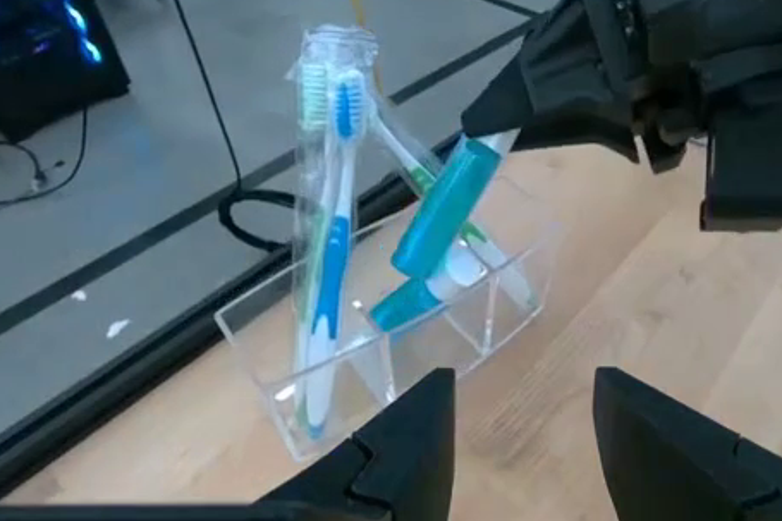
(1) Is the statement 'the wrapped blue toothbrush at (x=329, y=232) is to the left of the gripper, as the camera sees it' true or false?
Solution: True.
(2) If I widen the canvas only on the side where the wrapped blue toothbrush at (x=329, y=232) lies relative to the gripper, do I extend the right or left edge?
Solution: Left.
